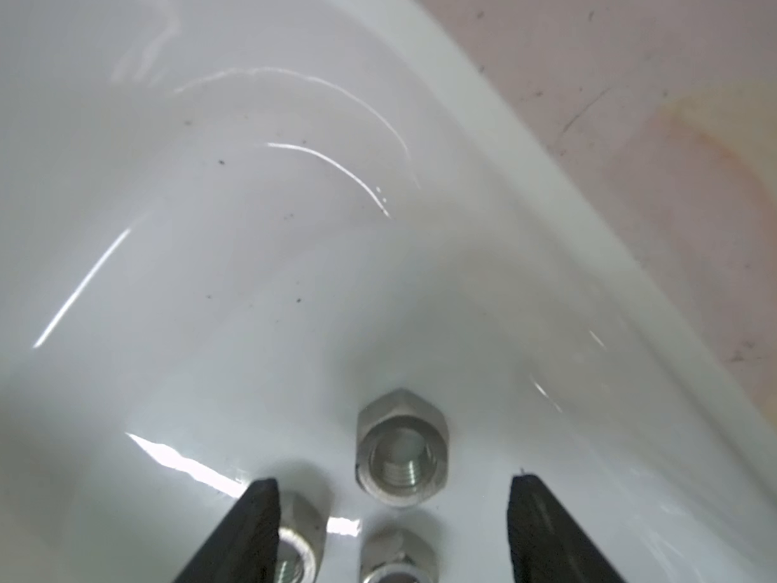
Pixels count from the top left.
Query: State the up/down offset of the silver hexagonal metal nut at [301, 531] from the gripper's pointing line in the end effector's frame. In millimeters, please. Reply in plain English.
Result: Looks like 26 mm down.
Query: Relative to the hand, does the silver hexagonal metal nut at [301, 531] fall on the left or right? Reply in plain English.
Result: Left, as far as I can tell.
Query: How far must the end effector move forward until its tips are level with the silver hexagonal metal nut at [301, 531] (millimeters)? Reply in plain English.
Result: 10 mm along the approach axis.
